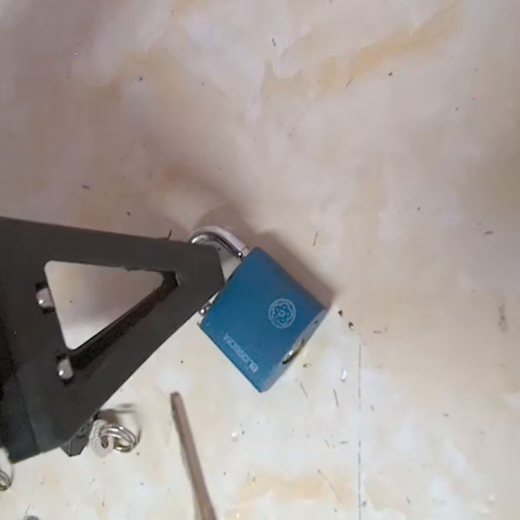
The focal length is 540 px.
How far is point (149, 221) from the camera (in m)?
0.25
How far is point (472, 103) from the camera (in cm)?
16.8
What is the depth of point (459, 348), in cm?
16.9
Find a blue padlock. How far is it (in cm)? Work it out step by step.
Location: (264, 319)
Edge pixels: (208, 335), (276, 262)
Apparent size = √((276 − 208)² + (335 − 262)²) = 100 px
Real size ≈ 3.7 cm
Distance from the camera = focal length × real size / apparent size = 540 × 3.7 / 100 = 20.0 cm
